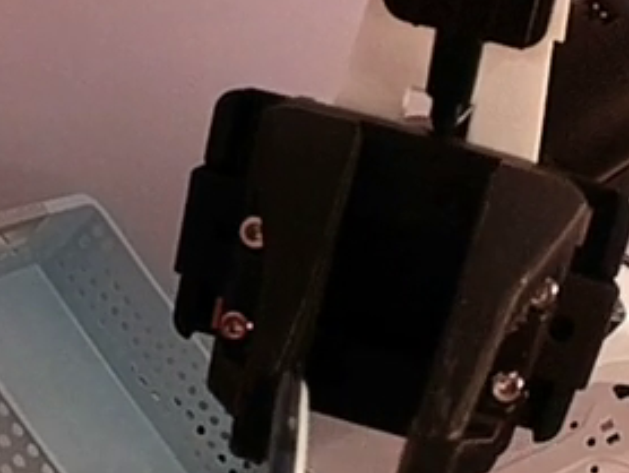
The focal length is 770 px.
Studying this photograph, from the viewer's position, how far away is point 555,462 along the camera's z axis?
0.478 metres

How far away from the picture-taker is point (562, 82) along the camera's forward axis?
233mm

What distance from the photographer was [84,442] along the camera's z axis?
1.841ft

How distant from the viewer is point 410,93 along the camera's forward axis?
17.8cm

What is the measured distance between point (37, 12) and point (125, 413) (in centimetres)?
34.3

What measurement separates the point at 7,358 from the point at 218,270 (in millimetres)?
426

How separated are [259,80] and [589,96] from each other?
0.413 m

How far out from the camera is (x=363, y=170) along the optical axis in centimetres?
16.6

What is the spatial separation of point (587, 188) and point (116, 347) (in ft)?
1.691

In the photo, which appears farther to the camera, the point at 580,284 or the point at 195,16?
the point at 195,16

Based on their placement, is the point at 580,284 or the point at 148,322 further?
the point at 148,322

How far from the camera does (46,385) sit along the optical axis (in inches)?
22.20

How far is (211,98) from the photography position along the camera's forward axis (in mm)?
627

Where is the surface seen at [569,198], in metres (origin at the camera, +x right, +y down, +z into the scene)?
(0.050, -0.008, 0.149)

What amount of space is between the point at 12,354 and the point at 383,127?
47.5 centimetres

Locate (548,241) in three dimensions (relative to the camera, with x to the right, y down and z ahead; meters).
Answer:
(0.042, 0.001, 0.139)

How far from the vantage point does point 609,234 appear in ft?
0.569

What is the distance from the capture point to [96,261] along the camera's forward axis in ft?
2.042

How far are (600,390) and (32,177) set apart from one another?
1.636ft

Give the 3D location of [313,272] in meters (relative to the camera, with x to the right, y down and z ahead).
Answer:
(0.000, 0.006, 0.126)
